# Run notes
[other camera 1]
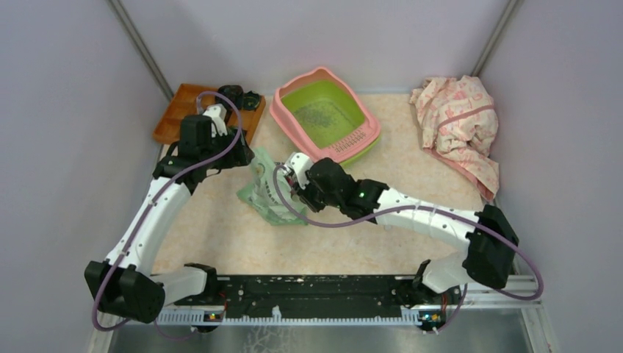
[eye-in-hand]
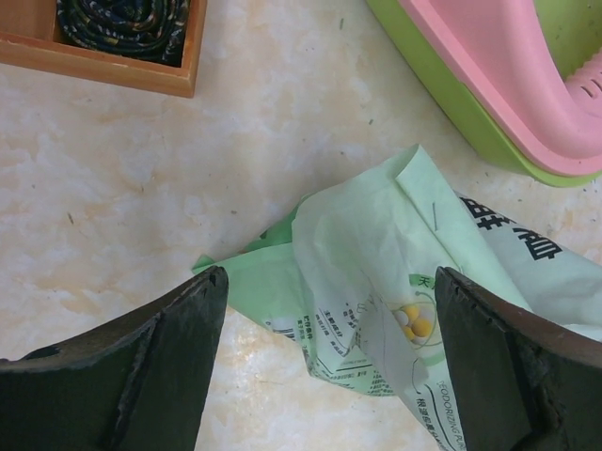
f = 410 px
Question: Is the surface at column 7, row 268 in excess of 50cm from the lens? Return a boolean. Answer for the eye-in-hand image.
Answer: False

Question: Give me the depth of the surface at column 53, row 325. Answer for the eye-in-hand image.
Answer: About 31.9cm.

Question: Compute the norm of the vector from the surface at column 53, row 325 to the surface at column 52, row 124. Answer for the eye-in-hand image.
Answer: About 15.2cm.

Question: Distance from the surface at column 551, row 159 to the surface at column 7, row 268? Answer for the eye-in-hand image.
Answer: About 41.6cm.

